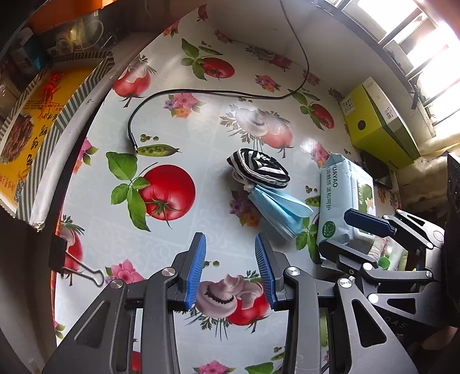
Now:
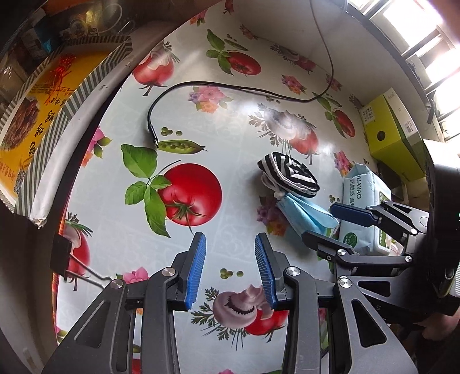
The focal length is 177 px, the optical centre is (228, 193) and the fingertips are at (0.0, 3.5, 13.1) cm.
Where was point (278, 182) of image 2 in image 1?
[246, 175]
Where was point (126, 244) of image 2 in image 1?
[113, 239]
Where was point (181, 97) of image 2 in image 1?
[157, 106]
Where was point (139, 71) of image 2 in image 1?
[118, 85]
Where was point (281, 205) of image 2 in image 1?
[252, 197]
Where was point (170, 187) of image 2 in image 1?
[149, 187]
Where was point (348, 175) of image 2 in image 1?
[325, 165]
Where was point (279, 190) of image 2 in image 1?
[248, 183]
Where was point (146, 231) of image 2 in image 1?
[130, 226]
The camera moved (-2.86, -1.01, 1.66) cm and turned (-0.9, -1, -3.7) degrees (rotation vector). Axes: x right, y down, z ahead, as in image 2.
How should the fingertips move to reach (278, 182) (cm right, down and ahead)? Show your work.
In image 1: (246, 175)
Lens distortion: small
Corrected for the turn = (246, 175) rotated by (0.9, 1, 3.7) degrees = (250, 173)
Shift in x = 250 - 278 = -28 px
Pixels from centre = 250 - 228 = 22 px
Depth = (focal length * move right - pixels from centre * move ahead) / shift = (177 * (-2.86) - 22 * 1.66) / (-28) = (-506.22 - 36.52) / (-28) = -542.74 / (-28) = 19.4 cm
Right of the camera = (x - centre x) * depth / focal length = (278 - 228) * 19.4 / 177 = 5.5 cm
Down from the camera = (y - centre y) * depth / focal length = (182 - 193) * 19.4 / 177 = -1.2 cm
Offset = (right, down, depth) - fingertips = (5.5, -1.2, 19.4) - (0.0, 3.5, 13.1) = (5.5, -4.7, 6.3) cm
Between the fingers? no
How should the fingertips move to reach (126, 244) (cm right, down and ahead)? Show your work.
In image 1: (113, 239)
Lens distortion: large, but it has little effect on this depth
Corrected for the turn = (113, 239) rotated by (0.9, 1, 3.7) degrees = (115, 228)
Shift in y = 228 - 244 = -16 px
Pixels from centre = 228 - 193 = 35 px
Depth = (focal length * move down - pixels from centre * move ahead) / shift = (177 * (-1.01) - 35 * 1.66) / (-16) = (-178.77 - 58.1) / (-16) = -236.87 / (-16) = 14.8 cm
Right of the camera: about -10.1 cm
Down from the camera: about 5.1 cm
Offset = (right, down, depth) - fingertips = (-10.1, 5.1, 14.8) - (0.0, 3.5, 13.1) = (-10.1, 1.6, 1.7) cm
Between the fingers? no
